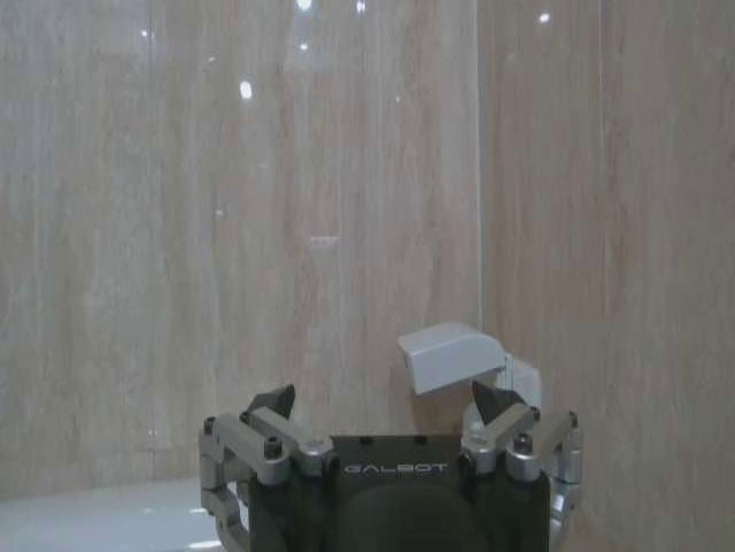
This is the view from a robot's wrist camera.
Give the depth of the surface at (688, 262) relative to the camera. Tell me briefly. From where the picture was taken, the surface at (688, 262) is about 28.8 centimeters away.
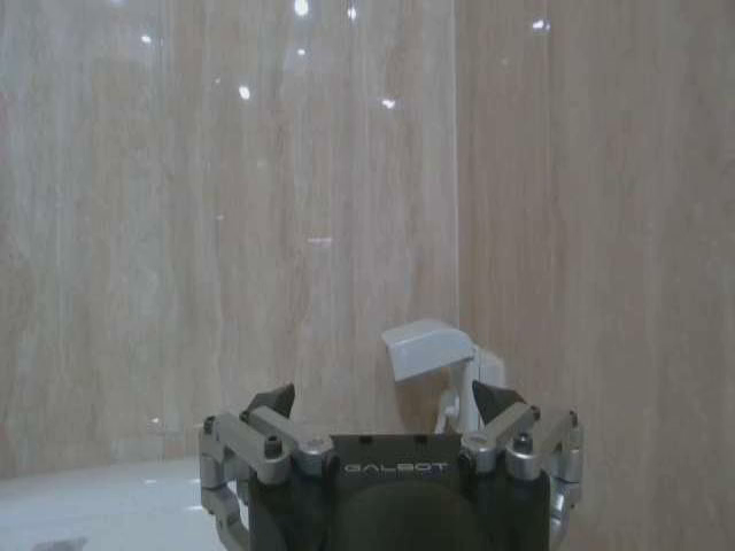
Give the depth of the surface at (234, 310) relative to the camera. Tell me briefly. From where the picture was taken, the surface at (234, 310) is about 52.5 centimeters away.
